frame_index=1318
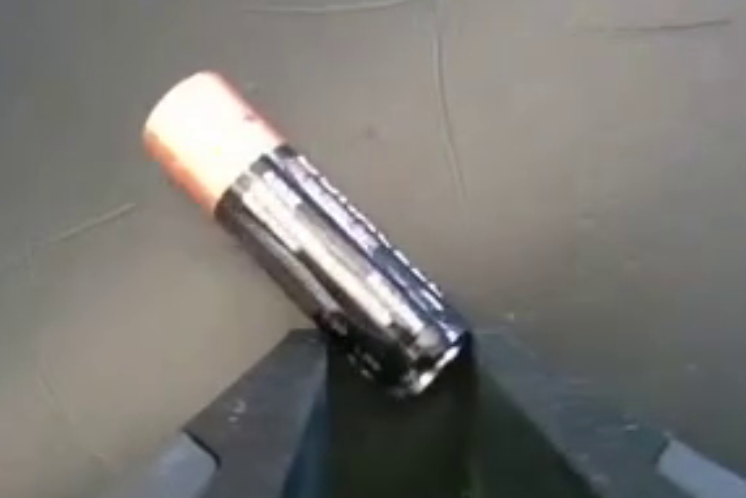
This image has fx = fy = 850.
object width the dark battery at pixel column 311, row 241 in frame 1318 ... 0.5 inches
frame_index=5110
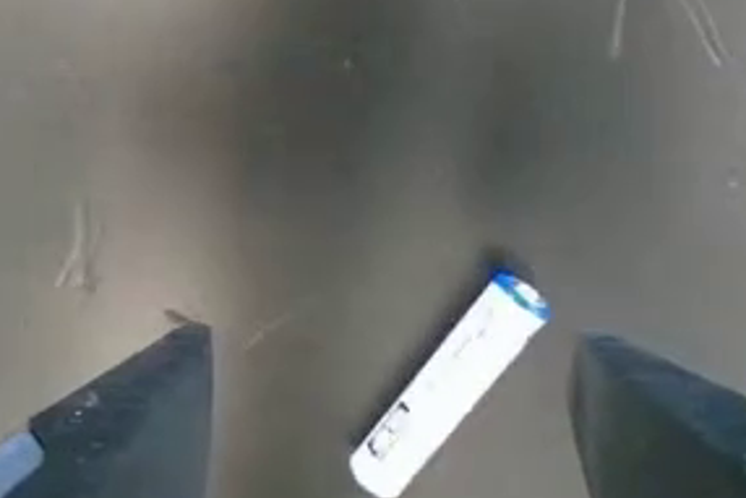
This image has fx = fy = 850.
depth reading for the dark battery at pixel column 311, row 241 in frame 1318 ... 4.1 inches
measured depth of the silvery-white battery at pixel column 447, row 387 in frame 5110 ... 5.7 inches
